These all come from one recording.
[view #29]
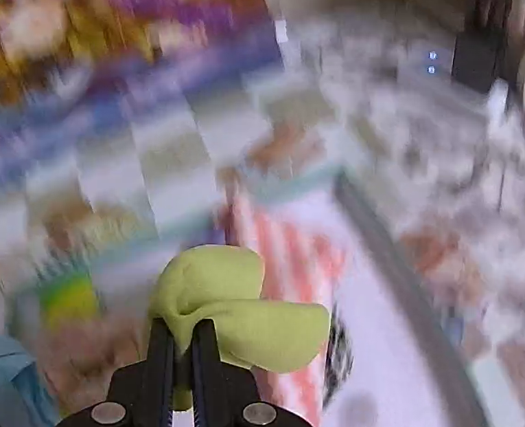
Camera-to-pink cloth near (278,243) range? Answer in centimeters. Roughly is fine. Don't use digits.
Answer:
Twenty-six centimetres
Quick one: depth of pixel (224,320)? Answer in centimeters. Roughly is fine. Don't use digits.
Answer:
Twelve centimetres
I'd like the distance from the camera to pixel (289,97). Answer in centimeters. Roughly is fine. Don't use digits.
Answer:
Forty-two centimetres
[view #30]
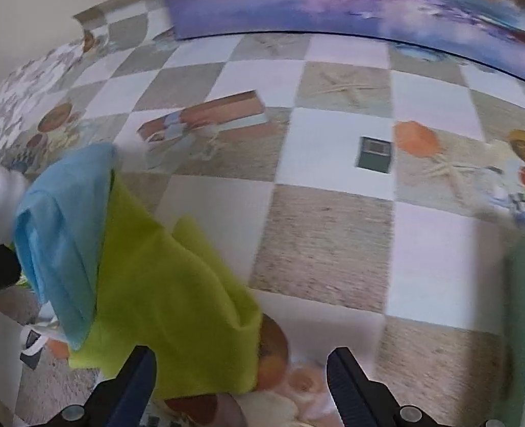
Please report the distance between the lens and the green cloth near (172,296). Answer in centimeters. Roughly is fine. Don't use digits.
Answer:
Thirteen centimetres
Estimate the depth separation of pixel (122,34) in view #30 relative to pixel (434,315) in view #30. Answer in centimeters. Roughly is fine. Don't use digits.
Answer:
Twenty centimetres
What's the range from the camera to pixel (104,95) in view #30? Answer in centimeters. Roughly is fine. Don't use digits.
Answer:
Twenty-six centimetres
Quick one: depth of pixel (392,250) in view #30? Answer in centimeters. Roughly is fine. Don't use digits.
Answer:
Fourteen centimetres
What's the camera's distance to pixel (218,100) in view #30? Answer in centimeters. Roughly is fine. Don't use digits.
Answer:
Twenty-two centimetres
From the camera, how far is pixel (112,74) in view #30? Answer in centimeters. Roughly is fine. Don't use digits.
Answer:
Twenty-eight centimetres
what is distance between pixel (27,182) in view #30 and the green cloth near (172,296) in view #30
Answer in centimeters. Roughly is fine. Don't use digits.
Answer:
Ten centimetres
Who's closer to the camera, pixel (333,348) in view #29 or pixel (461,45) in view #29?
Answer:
Pixel (333,348) in view #29
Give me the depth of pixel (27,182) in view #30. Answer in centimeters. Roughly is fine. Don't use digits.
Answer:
Fourteen centimetres
